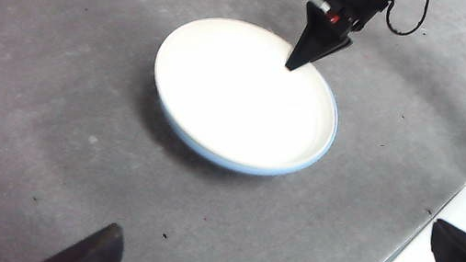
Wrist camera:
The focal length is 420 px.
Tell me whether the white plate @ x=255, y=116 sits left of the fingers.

yes

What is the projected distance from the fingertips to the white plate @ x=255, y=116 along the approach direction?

It's 359 mm.

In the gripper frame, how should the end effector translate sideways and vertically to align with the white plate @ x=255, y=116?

Move the gripper 29 mm left and 82 mm down.

